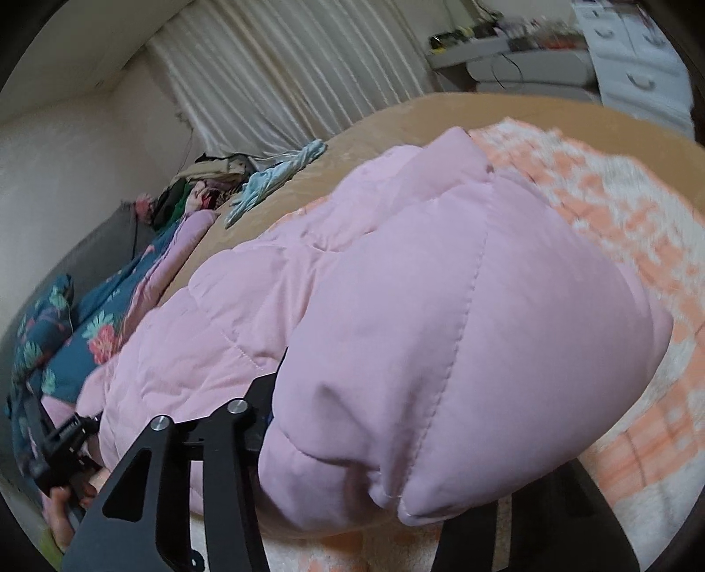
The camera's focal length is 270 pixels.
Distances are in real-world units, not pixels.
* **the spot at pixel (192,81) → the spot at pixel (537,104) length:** 2.8 metres
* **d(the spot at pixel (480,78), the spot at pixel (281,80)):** 1.7 metres
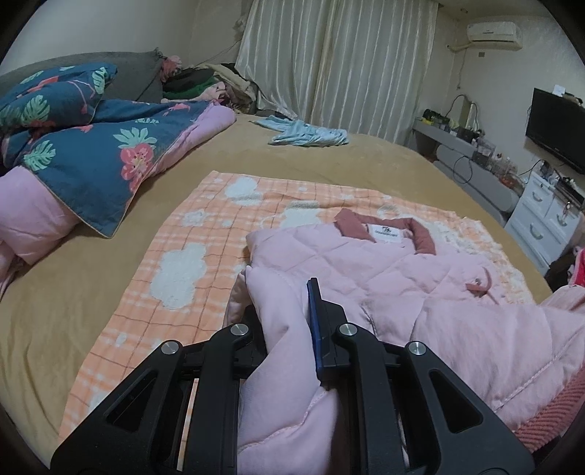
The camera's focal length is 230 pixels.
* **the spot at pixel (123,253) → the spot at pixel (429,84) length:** 3.4 metres
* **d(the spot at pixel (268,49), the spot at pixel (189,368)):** 2.8 metres
